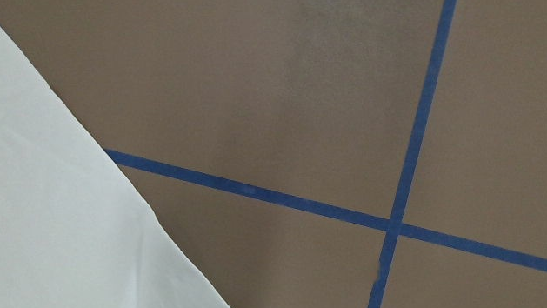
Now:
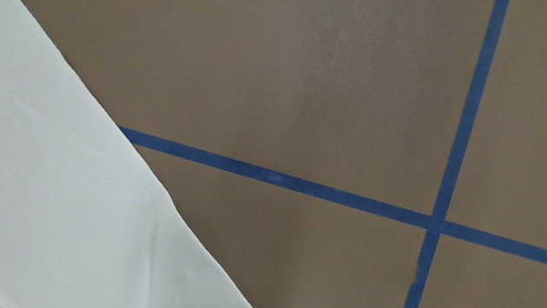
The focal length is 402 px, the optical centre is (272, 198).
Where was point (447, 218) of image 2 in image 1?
[403, 221]
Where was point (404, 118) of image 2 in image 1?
[362, 133]
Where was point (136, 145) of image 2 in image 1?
[121, 166]
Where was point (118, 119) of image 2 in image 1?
[103, 142]
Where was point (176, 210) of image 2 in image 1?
[159, 223]
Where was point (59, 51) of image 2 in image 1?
[46, 81]
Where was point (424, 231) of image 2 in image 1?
[384, 233]
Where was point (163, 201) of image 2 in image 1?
[146, 215]
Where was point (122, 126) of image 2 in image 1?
[107, 148]
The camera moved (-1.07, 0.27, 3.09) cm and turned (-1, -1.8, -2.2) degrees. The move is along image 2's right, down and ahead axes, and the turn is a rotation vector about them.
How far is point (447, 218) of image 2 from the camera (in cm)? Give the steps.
Same point in image 1: (403, 221)
Lens distortion: small
Without the rotation = (403, 221) rotated by (1, 1.8, 2.2) degrees = (416, 219)
Parallax in x = 416 - 447 = -31 px
Pixels from centre = 416 - 272 = 144 px
Depth = (focal length * move right - pixels from centre * move ahead) / parallax = (402 * (-1.07) - 144 * 3.09) / (-31) = (-430.14 - 444.96) / (-31) = -875.1 / (-31) = 28.2 cm
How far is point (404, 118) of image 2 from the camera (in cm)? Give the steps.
Same point in image 1: (362, 133)
Lens distortion: small
Without the rotation = (362, 133) rotated by (1, 1.8, 2.2) degrees = (378, 129)
Parallax in x = 378 - 404 = -26 px
Pixels from centre = 378 - 272 = 106 px
Depth = (focal length * move right - pixels from centre * move ahead) / parallax = (402 * (-1.07) - 106 * 3.09) / (-26) = (-430.14 - 327.54) / (-26) = -757.68 / (-26) = 29.1 cm
